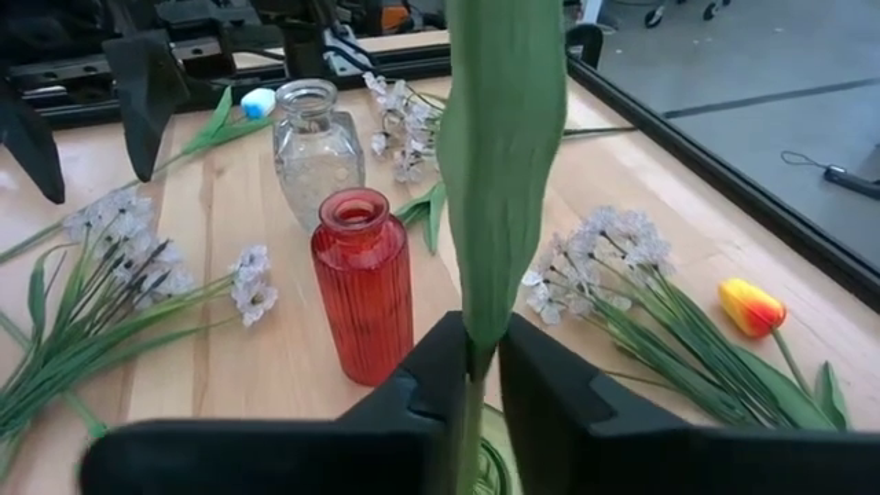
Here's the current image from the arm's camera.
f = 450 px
If a spotlight crossed the photo starting at the left edge, would it light the leaf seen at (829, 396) before or after lighting the centre?
After.
To keep a napkin apart from the leaf, which side of the photo, right or left, should it be placed on?
Left.
